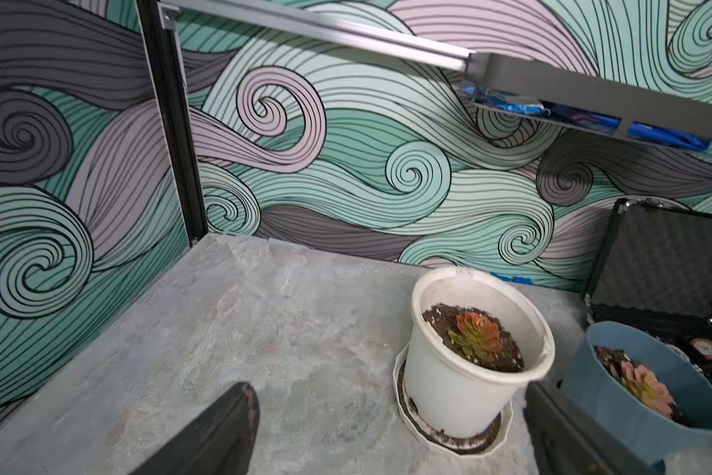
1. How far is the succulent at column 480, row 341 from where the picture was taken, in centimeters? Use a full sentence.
The range from the camera to the succulent at column 480, row 341 is 33.7 cm.
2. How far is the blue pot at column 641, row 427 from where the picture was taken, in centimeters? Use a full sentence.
The range from the camera to the blue pot at column 641, row 427 is 29.6 cm.
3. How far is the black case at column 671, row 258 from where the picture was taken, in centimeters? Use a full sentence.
The range from the camera to the black case at column 671, row 258 is 53.7 cm.
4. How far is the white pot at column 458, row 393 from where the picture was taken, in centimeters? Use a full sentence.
The range from the camera to the white pot at column 458, row 393 is 29.4 cm.
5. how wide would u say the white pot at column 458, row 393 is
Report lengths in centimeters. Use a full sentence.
The estimated width of the white pot at column 458, row 393 is 19.2 cm.
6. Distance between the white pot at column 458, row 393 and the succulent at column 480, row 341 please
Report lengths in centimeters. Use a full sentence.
The white pot at column 458, row 393 and the succulent at column 480, row 341 sit about 6.7 cm from each other.
